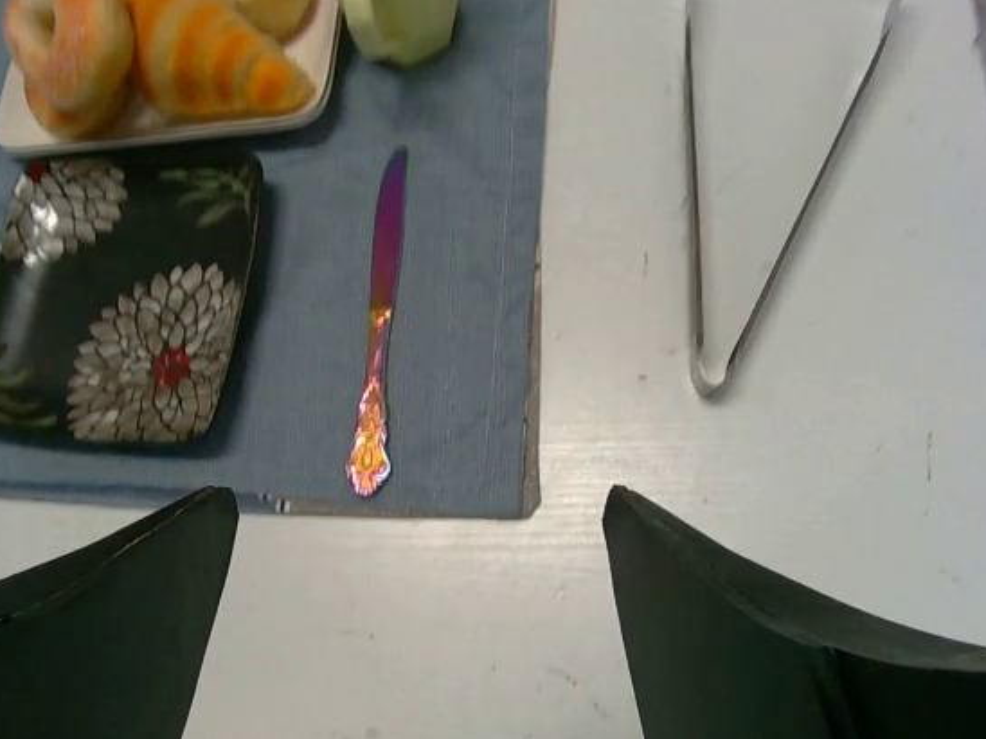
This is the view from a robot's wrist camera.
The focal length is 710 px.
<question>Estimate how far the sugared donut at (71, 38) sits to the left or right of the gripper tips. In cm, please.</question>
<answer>left by 21.8 cm</answer>
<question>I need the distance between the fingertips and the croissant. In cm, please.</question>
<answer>39.7 cm</answer>
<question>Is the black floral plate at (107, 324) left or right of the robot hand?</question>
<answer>left</answer>
